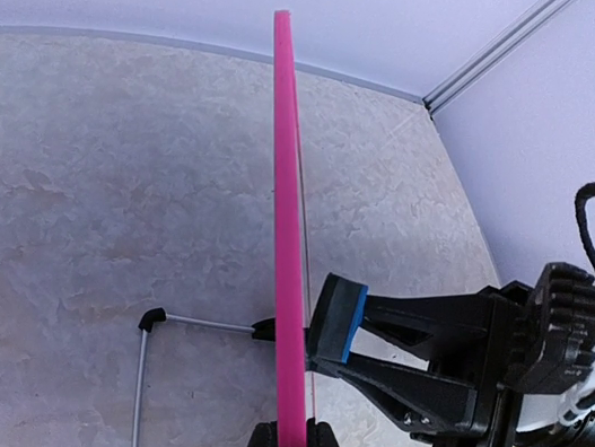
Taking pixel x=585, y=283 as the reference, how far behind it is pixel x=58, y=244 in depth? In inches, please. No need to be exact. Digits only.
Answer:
7
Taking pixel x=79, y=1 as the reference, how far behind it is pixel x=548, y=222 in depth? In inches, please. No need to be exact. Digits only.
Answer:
9
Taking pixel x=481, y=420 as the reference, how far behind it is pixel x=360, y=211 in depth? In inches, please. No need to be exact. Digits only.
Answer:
14
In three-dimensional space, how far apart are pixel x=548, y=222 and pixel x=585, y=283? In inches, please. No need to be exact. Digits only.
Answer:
25
